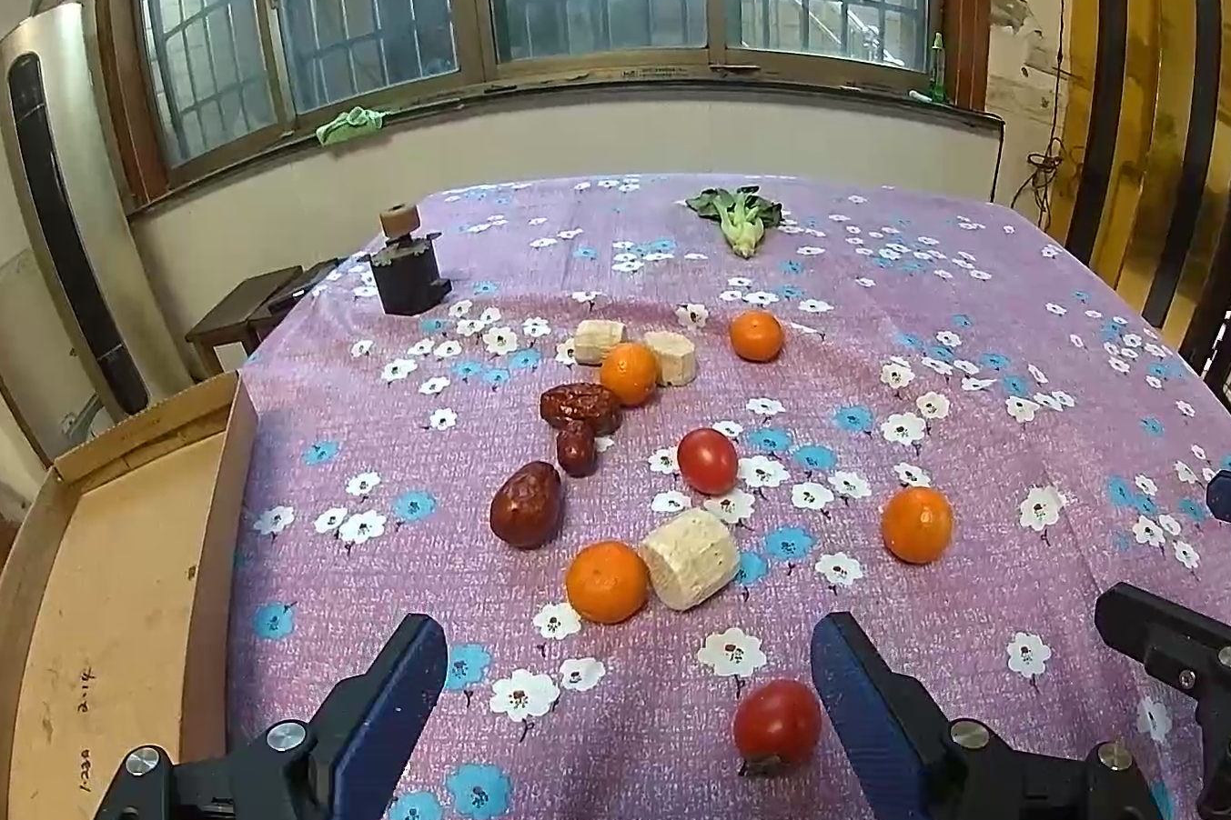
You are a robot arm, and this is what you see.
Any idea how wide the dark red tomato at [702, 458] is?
Around 1.1 inches
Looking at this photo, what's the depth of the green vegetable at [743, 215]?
Around 20.4 inches
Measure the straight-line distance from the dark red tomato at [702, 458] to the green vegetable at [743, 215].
Around 14.5 inches
